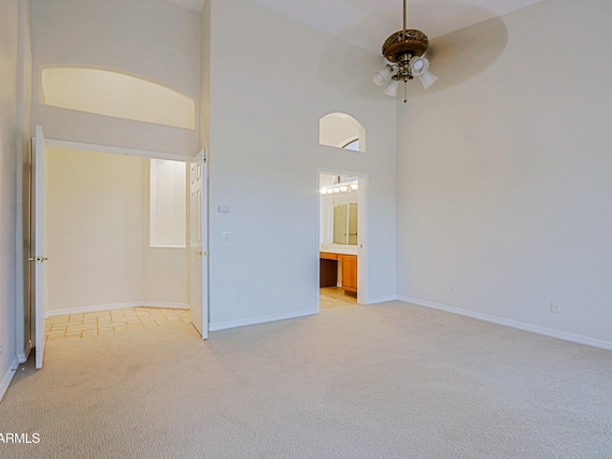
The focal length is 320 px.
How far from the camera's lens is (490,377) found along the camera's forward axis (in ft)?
8.70

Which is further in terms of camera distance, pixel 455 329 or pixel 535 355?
pixel 455 329

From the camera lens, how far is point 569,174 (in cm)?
356

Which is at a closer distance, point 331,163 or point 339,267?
point 331,163

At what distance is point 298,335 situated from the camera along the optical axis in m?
3.68

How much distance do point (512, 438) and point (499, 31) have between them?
4603 millimetres

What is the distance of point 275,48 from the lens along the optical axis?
4272 millimetres

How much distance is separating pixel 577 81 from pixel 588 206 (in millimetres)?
1392

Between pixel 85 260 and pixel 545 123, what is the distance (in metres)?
6.50

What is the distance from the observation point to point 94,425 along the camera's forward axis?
200cm

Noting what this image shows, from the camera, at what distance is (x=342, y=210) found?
6.87 meters

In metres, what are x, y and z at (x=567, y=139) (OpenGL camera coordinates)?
(2.92, 1.01, -3.58)

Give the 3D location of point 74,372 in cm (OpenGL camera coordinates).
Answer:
(-196, -121, -273)

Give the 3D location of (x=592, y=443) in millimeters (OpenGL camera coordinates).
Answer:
(1637, -1225, -1833)

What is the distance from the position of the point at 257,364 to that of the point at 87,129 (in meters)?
3.10

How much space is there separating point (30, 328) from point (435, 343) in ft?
13.5

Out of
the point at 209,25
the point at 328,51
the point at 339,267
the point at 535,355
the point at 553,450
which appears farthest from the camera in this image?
the point at 339,267

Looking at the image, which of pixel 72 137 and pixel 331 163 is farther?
pixel 331 163

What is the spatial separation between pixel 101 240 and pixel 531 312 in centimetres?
609

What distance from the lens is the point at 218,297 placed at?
3877 mm

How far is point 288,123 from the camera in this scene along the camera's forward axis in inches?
172

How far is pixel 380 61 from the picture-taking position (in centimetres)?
525

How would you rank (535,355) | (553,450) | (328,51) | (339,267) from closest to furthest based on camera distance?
(553,450) < (535,355) < (328,51) < (339,267)
